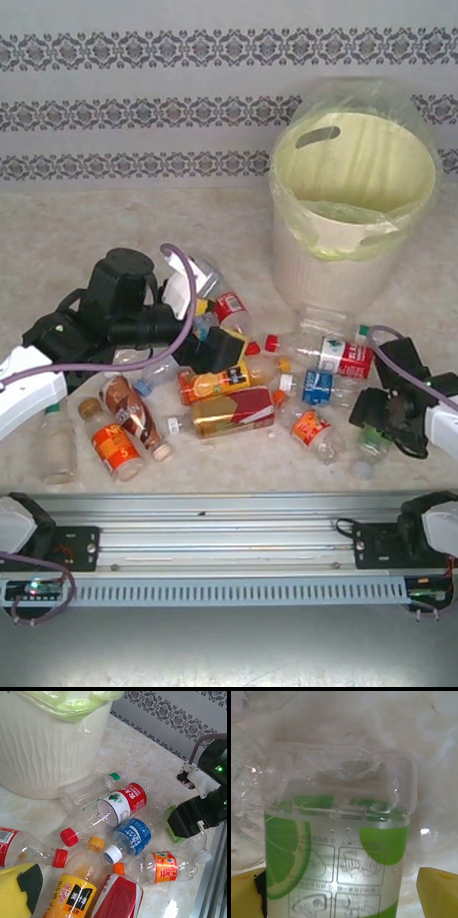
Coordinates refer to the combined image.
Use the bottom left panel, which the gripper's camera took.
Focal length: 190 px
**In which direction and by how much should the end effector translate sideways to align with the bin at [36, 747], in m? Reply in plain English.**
Lining my fingers up with the bin at [36, 747] takes a sideways move of 0.142 meters left.

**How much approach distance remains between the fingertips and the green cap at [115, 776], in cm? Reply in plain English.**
To be level with the green cap at [115, 776], the gripper must still advance 34.0 centimeters.

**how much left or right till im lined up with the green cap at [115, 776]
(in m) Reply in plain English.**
The horizontal offset in the image from the tool tip to the green cap at [115, 776] is 0.042 meters left.

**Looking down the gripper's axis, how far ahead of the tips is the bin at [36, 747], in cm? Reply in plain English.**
Along where the gripper points, the separation between its tips and the bin at [36, 747] is 20.9 centimeters.

